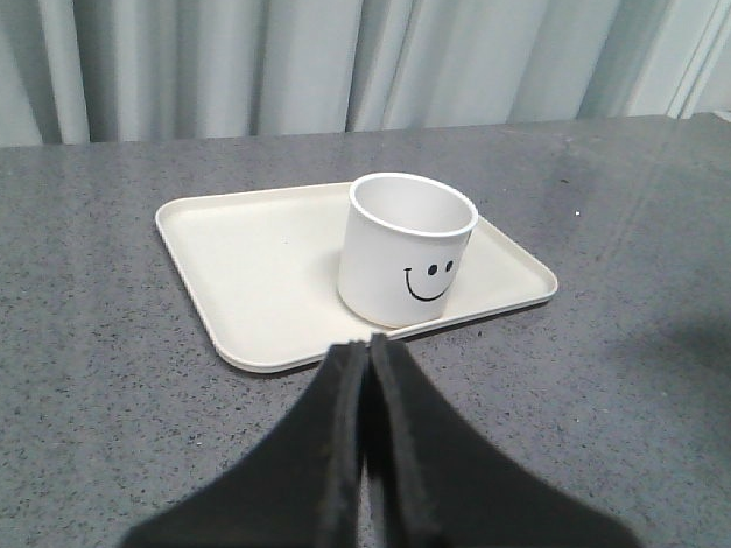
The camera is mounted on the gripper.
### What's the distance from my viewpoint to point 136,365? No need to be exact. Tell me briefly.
About 357 mm from the camera.

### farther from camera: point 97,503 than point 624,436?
No.

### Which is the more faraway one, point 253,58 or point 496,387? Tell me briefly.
Point 253,58 is deeper.

